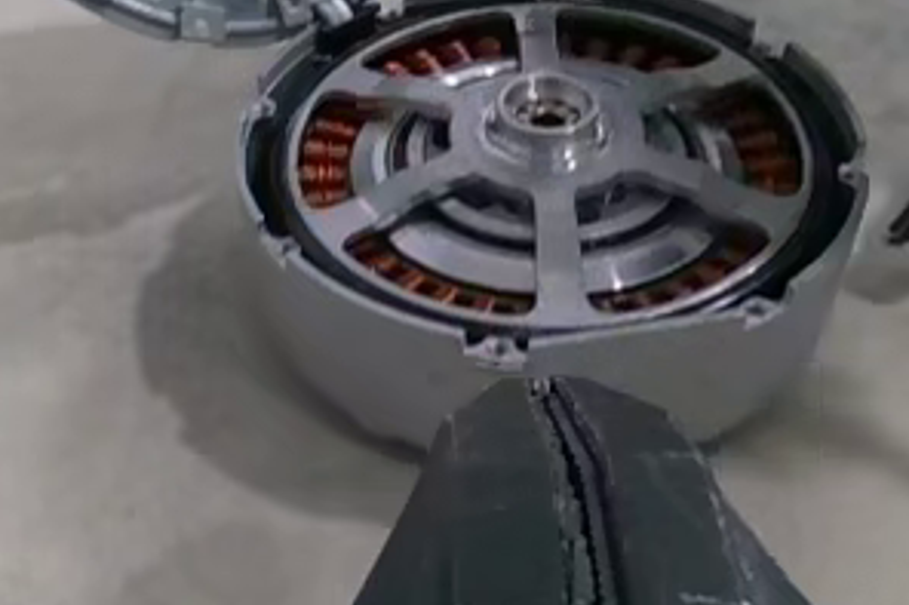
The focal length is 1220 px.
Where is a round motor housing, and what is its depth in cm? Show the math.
Position in the image: (505, 182)
Opposite edges: (255, 221), (863, 202)
Span in the image = √((863 − 255)² + (221 − 202)²) = 608 px
Real span ≈ 8.7 cm
Distance = focal length × real span ÷ span in the image = 1220 × 8.7 ÷ 608 = 17.5 cm
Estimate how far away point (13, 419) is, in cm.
18.1
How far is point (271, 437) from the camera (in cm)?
17.8
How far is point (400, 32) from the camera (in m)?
0.205
